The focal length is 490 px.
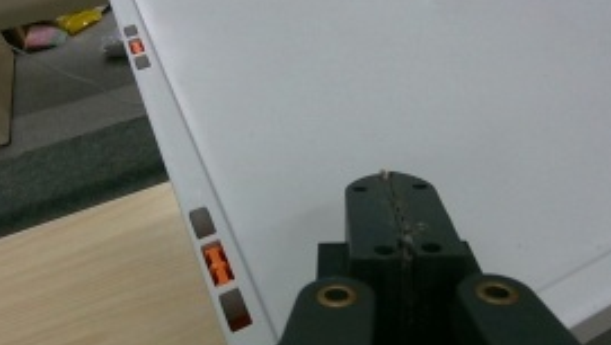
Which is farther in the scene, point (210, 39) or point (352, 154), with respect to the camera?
point (210, 39)

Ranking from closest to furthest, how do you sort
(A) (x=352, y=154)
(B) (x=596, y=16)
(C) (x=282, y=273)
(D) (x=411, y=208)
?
(D) (x=411, y=208) → (C) (x=282, y=273) → (A) (x=352, y=154) → (B) (x=596, y=16)

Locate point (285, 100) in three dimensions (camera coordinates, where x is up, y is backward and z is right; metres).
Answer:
(0.023, -0.158, -0.006)

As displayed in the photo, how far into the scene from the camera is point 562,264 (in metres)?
0.101

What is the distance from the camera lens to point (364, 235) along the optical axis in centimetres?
8.1

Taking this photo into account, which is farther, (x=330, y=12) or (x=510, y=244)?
(x=330, y=12)

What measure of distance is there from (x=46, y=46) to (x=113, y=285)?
1992 millimetres

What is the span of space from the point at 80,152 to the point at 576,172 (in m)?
1.566

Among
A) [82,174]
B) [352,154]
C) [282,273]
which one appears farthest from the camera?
[82,174]

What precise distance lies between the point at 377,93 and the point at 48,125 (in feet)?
5.567

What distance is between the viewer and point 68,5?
139.8 centimetres

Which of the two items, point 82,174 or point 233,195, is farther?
point 82,174

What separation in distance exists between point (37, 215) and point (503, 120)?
1.413 meters

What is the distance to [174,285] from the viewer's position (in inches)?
12.65

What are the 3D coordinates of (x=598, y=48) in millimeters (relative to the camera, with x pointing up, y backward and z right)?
(42, -159, 100)

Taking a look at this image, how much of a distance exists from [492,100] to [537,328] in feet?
0.331

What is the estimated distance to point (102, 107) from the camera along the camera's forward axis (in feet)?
5.463

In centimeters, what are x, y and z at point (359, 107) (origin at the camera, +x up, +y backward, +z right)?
(2.0, -15.2, 1.7)

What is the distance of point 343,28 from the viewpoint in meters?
0.187

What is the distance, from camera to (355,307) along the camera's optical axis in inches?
2.61

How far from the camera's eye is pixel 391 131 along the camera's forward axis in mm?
142

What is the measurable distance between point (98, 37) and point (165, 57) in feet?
6.761

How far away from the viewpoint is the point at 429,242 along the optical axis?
76 mm
